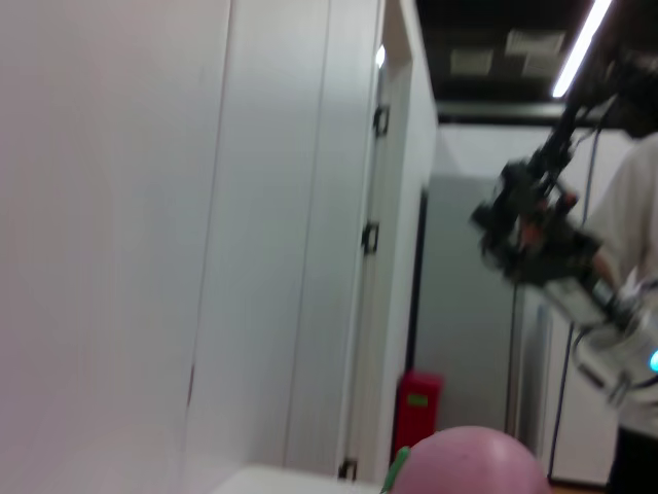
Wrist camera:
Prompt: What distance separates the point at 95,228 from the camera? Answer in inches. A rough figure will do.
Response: Maybe 18 inches.

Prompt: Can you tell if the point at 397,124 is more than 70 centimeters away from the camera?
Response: yes

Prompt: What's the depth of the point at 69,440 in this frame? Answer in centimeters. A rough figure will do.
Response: It's roughly 46 centimeters from the lens.

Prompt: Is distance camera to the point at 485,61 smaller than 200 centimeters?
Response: no

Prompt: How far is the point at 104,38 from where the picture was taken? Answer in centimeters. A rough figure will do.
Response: Estimated at 46 centimeters.

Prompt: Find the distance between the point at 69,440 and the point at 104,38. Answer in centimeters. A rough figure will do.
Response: I get 29 centimeters.

